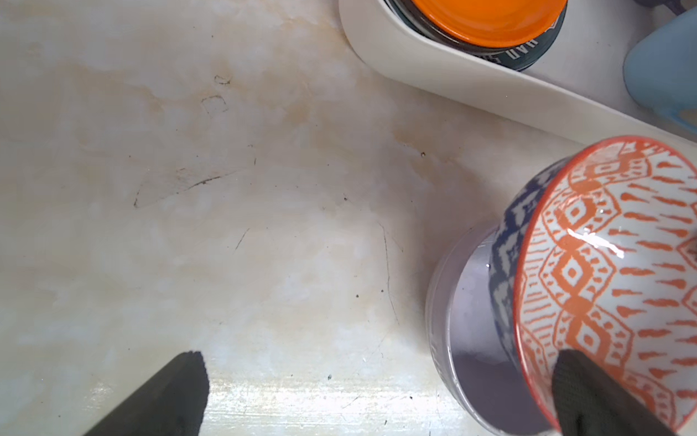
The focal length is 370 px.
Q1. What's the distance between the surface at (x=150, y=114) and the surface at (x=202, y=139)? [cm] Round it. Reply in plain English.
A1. distance from the surface at (x=150, y=114) to the surface at (x=202, y=139) is roughly 3cm

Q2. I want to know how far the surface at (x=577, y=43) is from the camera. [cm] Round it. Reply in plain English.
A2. The depth at the surface at (x=577, y=43) is 31cm.

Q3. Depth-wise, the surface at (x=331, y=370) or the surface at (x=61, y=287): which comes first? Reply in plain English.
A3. Weighing the surface at (x=331, y=370) against the surface at (x=61, y=287) for camera distance, the nearer is the surface at (x=61, y=287).

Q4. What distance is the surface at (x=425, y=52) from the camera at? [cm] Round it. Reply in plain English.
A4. The picture puts the surface at (x=425, y=52) at a depth of 19cm.

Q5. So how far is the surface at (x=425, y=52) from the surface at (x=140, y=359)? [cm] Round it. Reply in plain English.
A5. From the surface at (x=425, y=52) to the surface at (x=140, y=359) it is 22cm.

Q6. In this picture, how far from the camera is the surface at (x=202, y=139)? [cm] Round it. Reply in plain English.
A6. The surface at (x=202, y=139) has a depth from the camera of 23cm.

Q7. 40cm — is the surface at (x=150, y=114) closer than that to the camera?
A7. Yes

